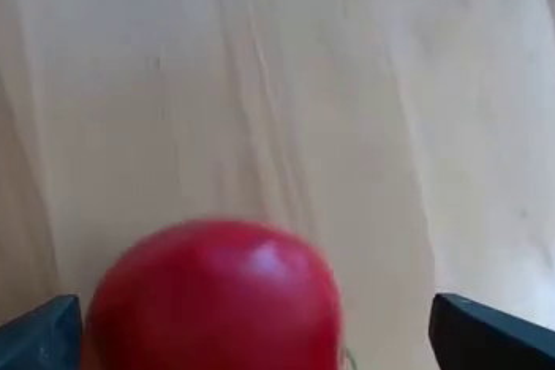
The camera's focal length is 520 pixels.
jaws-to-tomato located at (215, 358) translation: Left by 11 millimeters, down by 7 millimeters, back by 5 millimeters
